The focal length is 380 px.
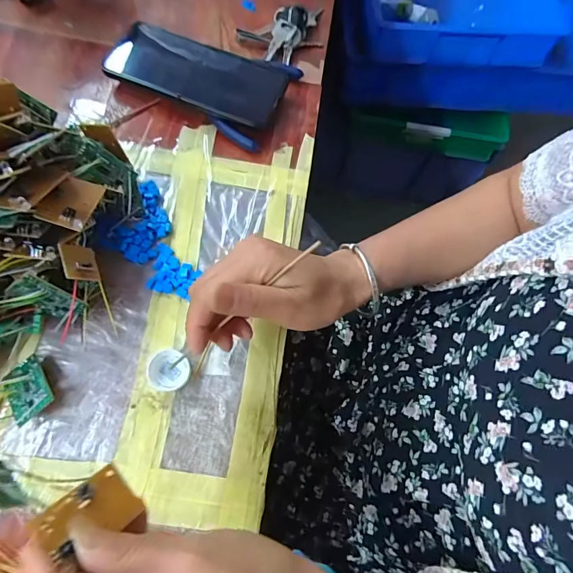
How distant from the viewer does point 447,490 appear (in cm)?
27.3

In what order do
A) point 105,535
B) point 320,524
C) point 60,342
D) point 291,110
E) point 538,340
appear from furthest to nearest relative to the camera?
point 291,110 > point 320,524 > point 60,342 > point 538,340 > point 105,535

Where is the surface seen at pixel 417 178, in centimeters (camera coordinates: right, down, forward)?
(40.7, -33.3, 118.3)

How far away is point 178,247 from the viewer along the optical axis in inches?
13.27

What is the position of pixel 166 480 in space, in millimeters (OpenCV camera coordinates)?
(-85, 139, 272)

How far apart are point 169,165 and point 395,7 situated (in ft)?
2.42

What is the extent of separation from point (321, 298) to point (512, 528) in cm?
15.6

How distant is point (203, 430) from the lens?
0.28 meters

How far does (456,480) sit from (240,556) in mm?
174

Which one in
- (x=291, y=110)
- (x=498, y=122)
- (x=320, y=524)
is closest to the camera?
(x=320, y=524)

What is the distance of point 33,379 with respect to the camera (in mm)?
277

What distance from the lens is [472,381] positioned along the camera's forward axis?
0.25m

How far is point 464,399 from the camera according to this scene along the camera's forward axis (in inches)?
9.99

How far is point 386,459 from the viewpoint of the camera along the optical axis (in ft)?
1.07

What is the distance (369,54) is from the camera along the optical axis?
29.15 inches

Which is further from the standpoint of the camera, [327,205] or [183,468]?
[327,205]

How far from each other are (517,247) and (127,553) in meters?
0.28

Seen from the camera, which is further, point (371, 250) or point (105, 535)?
point (371, 250)

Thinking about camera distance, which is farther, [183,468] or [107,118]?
[107,118]

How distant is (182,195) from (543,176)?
304mm

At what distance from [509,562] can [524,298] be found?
0.14m

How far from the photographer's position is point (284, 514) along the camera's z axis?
0.38 meters

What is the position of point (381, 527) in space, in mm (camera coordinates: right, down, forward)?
(81, 204, 324)
